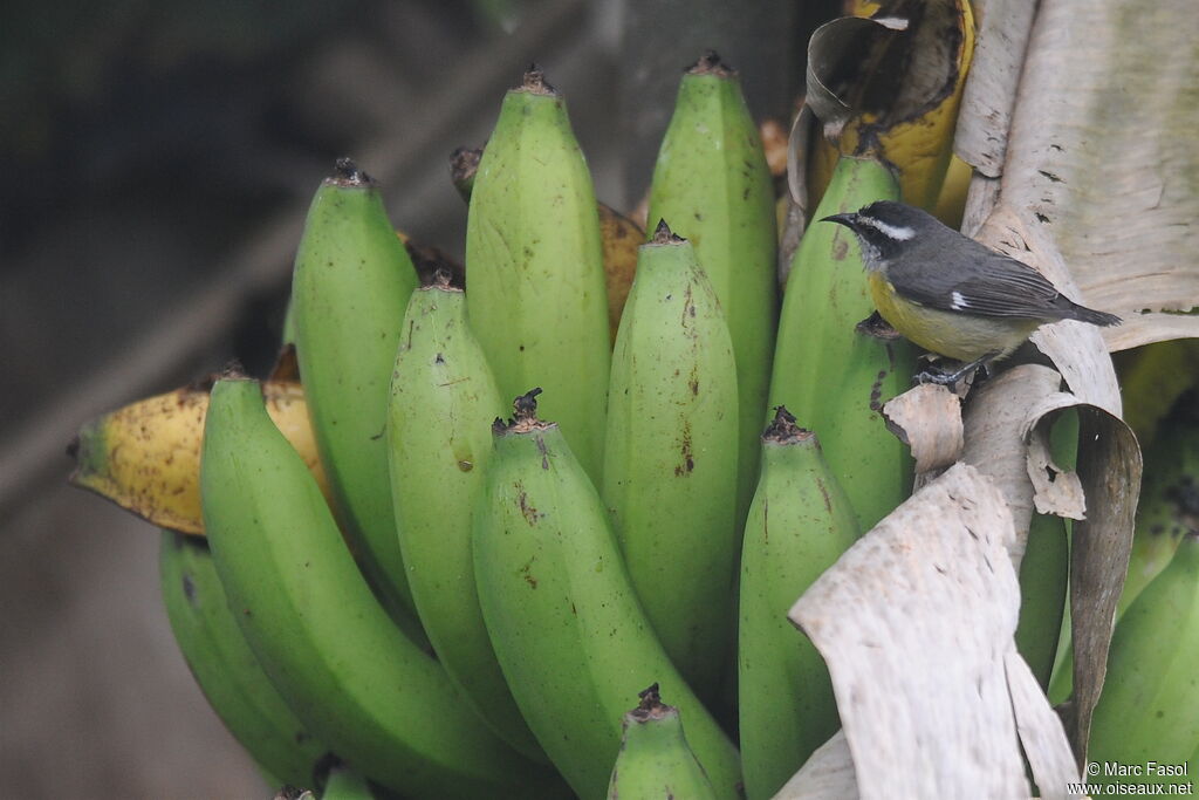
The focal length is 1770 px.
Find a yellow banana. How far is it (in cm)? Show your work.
Position in the image: (170, 452)
Edges: (72, 473), (307, 421)
Size in the image = sqrt((307 - 72)**2 + (473 - 421)**2) = 241 px
Real size ~ 9.2 cm
Distance from the camera = focal length * real size / size in the image = 1770 * 9.2 / 241 = 67.6 cm
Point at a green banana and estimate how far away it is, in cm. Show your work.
Position in the image: (449, 493)
Edges: (423, 288), (502, 738)
Size in the image = sqrt((502 - 423)**2 + (738 - 288)**2) = 457 px
Real size ~ 15.1 cm
Distance from the camera = focal length * real size / size in the image = 1770 * 15.1 / 457 = 58.5 cm
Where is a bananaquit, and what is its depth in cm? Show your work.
Position in the image: (952, 287)
Edges: (822, 219), (1115, 322)
Size in the image = sqrt((1115 - 822)**2 + (322 - 219)**2) = 311 px
Real size ~ 10.7 cm
Distance from the camera = focal length * real size / size in the image = 1770 * 10.7 / 311 = 60.9 cm
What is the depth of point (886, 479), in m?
0.589
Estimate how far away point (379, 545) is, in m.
0.648
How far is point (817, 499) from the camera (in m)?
0.542
